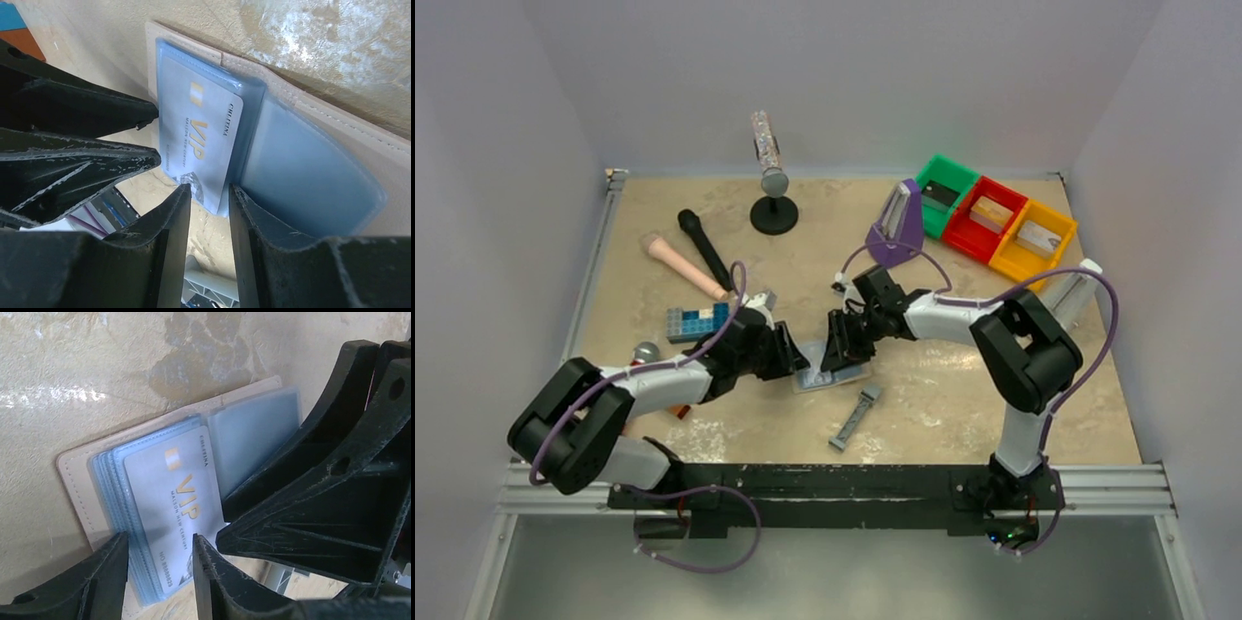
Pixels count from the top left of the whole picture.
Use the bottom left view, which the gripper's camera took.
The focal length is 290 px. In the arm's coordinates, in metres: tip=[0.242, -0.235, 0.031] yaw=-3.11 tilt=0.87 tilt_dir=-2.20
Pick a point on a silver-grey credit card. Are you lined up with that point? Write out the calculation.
Silver-grey credit card: pixel (174, 497)
Where the gripper would land if it went straight down: (151, 536)
Offset right in the picture ≈ 0.016 m
Offset up in the picture ≈ 0.019 m
Picture right, in the arm's axes = (cos(yaw), sin(yaw)) = (cos(-3.11), sin(-3.11)) = (-1.000, -0.032)
Picture up, in the arm's axes = (-sin(yaw), cos(yaw)) = (0.032, -1.000)
Move = offset right × picture right + offset up × picture up = 0.016 × (-1.000, -0.032) + 0.019 × (0.032, -1.000) = (-0.015, -0.020) m
Target = tip + move = (0.242, -0.235) + (-0.015, -0.020) = (0.227, -0.255) m
Distance to move = √((-0.015)² + (-0.020)²) = 0.025 m
Lined up (within 0.02 m)? 0.025 ≥ 0.02, so no
